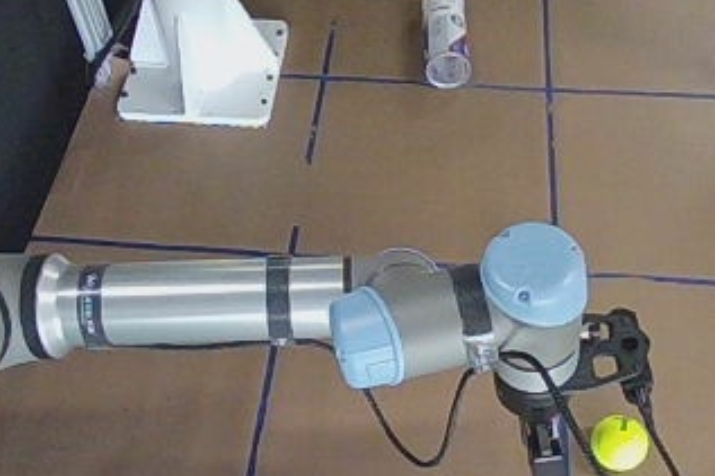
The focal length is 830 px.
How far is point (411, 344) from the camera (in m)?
0.609
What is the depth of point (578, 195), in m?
1.322
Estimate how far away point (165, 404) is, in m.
1.110
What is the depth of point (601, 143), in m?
1.393
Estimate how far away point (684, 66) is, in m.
1.500
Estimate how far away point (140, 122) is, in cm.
140.8
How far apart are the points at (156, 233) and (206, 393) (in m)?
0.297
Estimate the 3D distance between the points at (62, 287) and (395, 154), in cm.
74.3
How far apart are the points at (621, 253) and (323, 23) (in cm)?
72.0
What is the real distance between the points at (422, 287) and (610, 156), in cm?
84.7
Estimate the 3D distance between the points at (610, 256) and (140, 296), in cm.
75.9
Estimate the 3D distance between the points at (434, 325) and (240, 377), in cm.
58.8
